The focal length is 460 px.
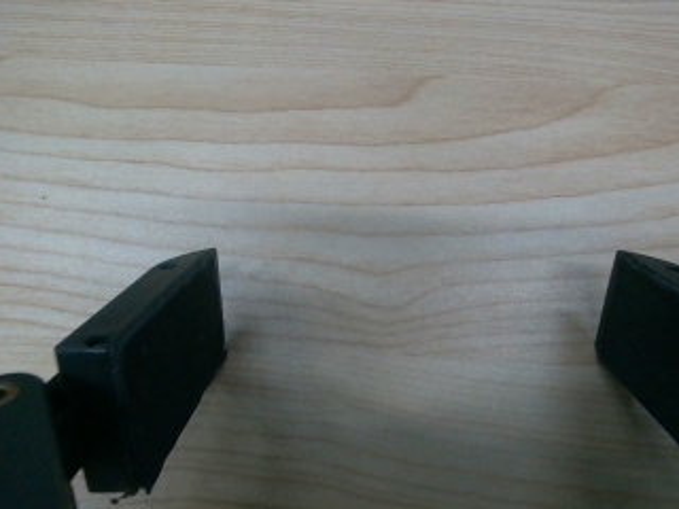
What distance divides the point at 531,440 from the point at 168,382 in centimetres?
6.9

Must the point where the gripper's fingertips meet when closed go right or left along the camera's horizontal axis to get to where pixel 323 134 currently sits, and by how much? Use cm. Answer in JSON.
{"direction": "left", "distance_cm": 1.9}

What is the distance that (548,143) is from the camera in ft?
0.408

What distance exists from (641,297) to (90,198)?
128 mm

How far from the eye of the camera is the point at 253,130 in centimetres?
13.2

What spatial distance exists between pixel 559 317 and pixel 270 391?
0.066 meters

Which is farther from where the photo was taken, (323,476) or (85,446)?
(323,476)

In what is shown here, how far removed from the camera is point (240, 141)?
13.0 centimetres

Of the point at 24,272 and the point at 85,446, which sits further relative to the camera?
the point at 24,272

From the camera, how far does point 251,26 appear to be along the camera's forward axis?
0.153 meters

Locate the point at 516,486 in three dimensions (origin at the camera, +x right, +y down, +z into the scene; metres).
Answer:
(0.034, 0.045, 0.087)

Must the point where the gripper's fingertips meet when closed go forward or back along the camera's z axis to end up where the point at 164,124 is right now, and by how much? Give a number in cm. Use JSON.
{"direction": "forward", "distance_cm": 2.3}

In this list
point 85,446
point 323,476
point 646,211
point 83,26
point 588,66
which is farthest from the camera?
point 83,26

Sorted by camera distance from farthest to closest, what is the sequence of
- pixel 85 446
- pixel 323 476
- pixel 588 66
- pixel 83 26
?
pixel 83 26
pixel 588 66
pixel 323 476
pixel 85 446

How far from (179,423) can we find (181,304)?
1.9 cm

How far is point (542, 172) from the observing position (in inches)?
4.73

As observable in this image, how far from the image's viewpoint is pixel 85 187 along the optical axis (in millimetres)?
126

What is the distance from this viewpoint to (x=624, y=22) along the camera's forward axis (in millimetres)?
146

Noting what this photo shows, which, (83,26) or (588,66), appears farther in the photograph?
(83,26)

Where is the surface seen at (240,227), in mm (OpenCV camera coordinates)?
(-25, -7, 117)

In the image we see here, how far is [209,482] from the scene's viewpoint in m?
0.091

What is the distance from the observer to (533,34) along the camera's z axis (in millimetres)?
145

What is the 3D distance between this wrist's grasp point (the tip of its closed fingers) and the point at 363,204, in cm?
2.2

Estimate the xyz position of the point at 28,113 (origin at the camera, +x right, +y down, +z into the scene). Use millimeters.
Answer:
(-91, -41, 139)

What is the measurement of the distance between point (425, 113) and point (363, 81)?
0.072 feet

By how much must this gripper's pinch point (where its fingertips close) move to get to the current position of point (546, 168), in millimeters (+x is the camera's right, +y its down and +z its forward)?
(41, -29, 9)
